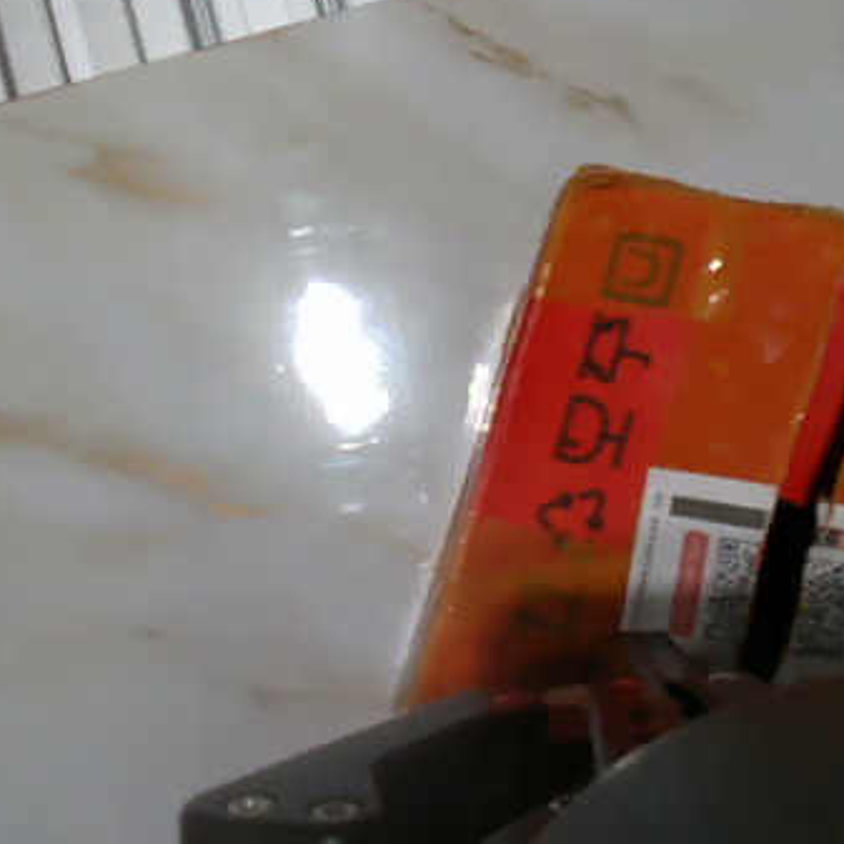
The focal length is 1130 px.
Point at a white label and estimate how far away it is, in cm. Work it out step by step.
Position in the image: (705, 514)
Endpoints: (635, 554), (755, 581)
Size in the image = √((755 - 635)² + (581 - 554)²) = 123 px
Real size ≈ 2.5 cm
Depth = focal length · real size / size in the image = 1130 · 2.5 / 123 = 23.0 cm
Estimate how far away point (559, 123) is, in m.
0.391
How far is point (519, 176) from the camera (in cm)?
38.9
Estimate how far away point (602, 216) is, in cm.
24.5
